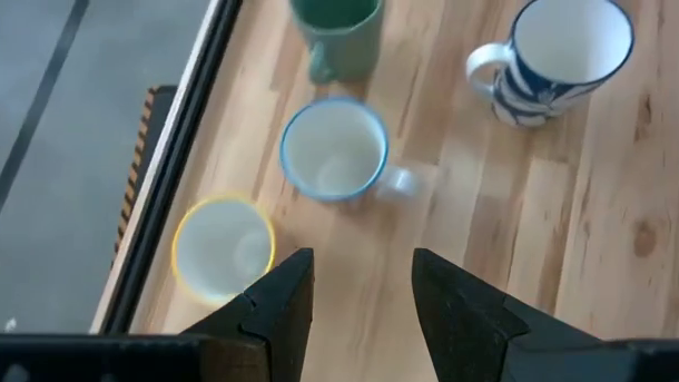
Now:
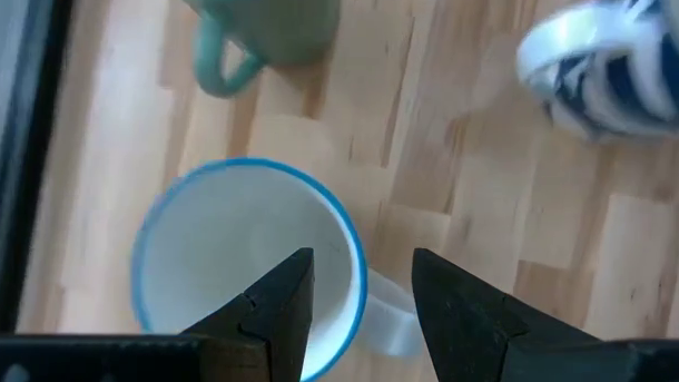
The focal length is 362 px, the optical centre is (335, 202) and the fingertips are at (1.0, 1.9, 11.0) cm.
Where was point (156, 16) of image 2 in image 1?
[272, 51]
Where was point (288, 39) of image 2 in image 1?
[352, 62]
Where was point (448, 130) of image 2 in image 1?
[436, 118]
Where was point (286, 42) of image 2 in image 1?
[349, 65]
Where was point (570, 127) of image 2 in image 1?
[507, 120]
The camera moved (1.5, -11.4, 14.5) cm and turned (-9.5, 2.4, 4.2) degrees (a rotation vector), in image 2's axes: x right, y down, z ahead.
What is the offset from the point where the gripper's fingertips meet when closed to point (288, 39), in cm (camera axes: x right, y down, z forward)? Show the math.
Same point in image 1: (352, 62)
Lens distortion: small
With the camera's turn undone = (352, 62) rotated by (9.5, -2.4, -4.2) degrees = (324, -13)
Parallax in y = -13 − 39 = -52 px
Pixels from centre = -13 − 202 = -215 px
Depth = (focal length × move down − pixels from centre × move ahead) ÷ parallax = (362 × (-11.4) − (-215) × 14.5) ÷ (-52) = (-4126.8 − (-3117.5)) ÷ (-52) = -1009.3 ÷ (-52) = 19.4 cm
Right of the camera = (x − centre x) × depth ÷ focal length = (288 − 335) × 19.4 ÷ 362 = -2.5 cm
Down from the camera = (y − centre y) × depth ÷ focal length = (39 − 202) × 19.4 ÷ 362 = -8.7 cm
From the fingertips = (right, down, depth) − fingertips = (-2.5, -8.7, 19.4) − (1.0, 1.9, 11.0) = (-3.5, -10.6, 8.4) cm
Would the fingertips close on that exact spot? no
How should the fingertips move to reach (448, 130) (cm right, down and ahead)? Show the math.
Same point in image 1: (436, 118)
Lens distortion: small
With the camera's turn undone = (436, 118) rotated by (9.5, -2.4, -4.2) degrees = (416, 46)
Parallax in y = 46 − 130 = -84 px
Pixels from centre = 46 − 202 = -156 px
Depth = (focal length × move down − pixels from centre × move ahead) ÷ parallax = (362 × (-11.4) − (-156) × 14.5) ÷ (-84) = (-4126.8 − (-2262)) ÷ (-84) = -1864.8 ÷ (-84) = 22.2 cm
Right of the camera = (x − centre x) × depth ÷ focal length = (448 − 335) × 22.2 ÷ 362 = 6.9 cm
Down from the camera = (y − centre y) × depth ÷ focal length = (130 − 202) × 22.2 ÷ 362 = -4.4 cm
From the fingertips = (right, down, depth) − fingertips = (6.9, -4.4, 22.2) − (1.0, 1.9, 11.0) = (5.9, -6.3, 11.2) cm
Would the fingertips close on that exact spot? no
